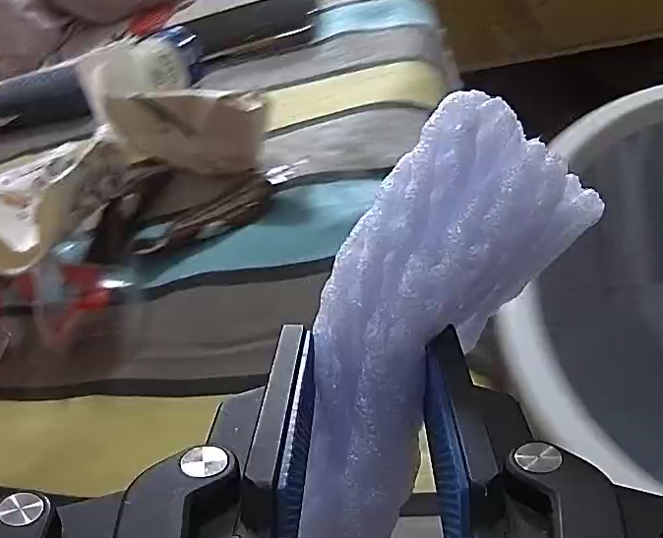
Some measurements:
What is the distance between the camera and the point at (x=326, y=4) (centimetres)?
42.2 cm
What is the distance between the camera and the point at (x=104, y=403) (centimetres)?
22.9 cm
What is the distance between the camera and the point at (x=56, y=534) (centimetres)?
6.8 cm
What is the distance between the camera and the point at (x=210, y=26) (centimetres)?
43.5 cm
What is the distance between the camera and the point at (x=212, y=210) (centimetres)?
27.9 cm
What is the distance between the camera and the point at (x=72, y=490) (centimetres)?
20.4 cm
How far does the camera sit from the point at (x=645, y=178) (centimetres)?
27.4 cm
